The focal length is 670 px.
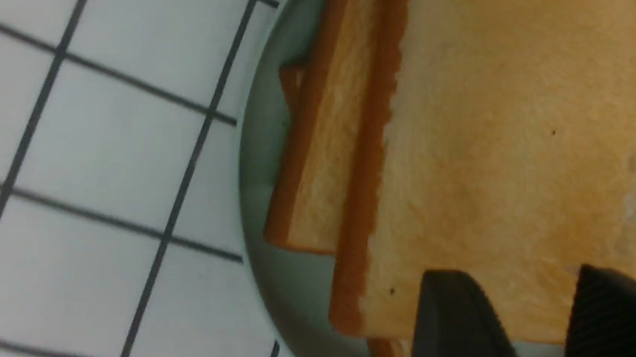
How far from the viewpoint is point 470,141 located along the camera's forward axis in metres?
0.198

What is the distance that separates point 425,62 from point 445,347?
11.3 cm

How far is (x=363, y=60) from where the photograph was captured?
0.195 metres

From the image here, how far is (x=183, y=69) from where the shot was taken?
0.207 metres

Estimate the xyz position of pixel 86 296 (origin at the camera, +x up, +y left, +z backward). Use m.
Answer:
(-0.036, 0.069, -0.198)

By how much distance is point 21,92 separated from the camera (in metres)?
0.186

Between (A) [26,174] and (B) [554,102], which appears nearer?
(A) [26,174]

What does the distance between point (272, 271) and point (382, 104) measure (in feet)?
0.211

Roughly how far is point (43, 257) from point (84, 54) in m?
0.061

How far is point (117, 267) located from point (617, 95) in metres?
0.164

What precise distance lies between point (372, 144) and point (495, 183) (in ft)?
0.127

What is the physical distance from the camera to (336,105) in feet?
0.630

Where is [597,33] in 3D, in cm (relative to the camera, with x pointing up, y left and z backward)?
(4.6, -8.7, -21.5)

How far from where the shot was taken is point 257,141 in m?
0.209

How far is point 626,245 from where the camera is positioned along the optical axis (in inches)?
8.55

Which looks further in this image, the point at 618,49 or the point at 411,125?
the point at 618,49

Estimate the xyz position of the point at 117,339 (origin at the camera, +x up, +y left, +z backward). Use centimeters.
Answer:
(-5.0, 6.2, -20.3)

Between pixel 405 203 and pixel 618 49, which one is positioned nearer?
pixel 405 203

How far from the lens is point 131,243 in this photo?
7.99 inches

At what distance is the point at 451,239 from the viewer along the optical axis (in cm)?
19.5

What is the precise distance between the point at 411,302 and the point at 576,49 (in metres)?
0.094
